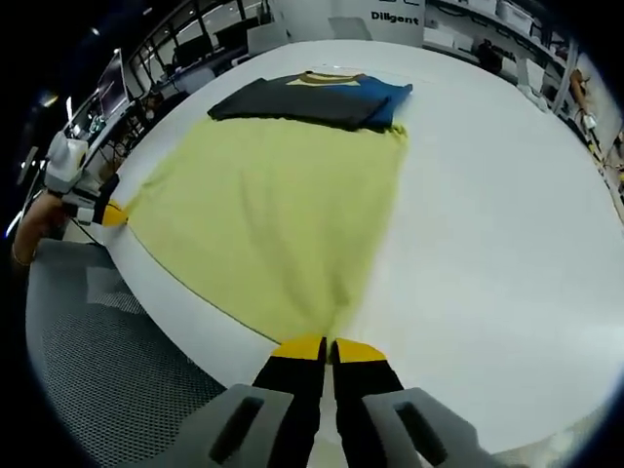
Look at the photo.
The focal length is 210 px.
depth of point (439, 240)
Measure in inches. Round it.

6 in

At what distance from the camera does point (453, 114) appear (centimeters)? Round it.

23 cm

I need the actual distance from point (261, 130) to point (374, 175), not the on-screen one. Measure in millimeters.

150 mm

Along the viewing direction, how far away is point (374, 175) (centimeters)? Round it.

16 cm

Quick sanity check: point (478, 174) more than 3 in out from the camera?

Yes

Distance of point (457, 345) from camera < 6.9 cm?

No

